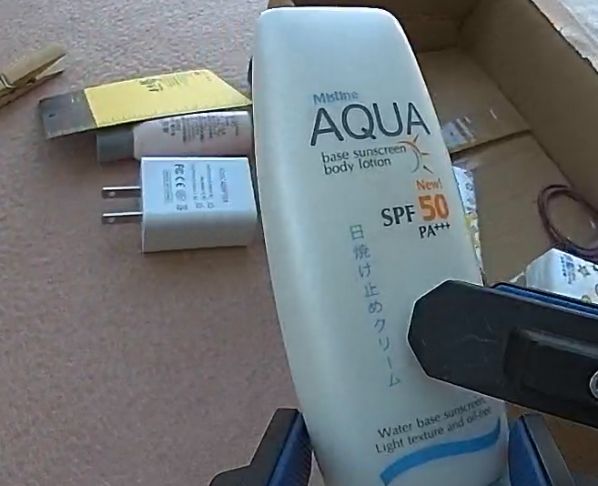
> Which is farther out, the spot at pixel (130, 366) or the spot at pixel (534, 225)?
spot at pixel (534, 225)
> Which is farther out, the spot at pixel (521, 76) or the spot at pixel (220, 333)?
spot at pixel (521, 76)
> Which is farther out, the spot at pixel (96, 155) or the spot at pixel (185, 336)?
spot at pixel (96, 155)
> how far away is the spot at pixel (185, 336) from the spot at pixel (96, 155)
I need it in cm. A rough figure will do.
10
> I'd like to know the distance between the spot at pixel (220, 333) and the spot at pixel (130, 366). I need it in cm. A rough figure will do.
4
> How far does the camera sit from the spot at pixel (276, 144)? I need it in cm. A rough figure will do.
11
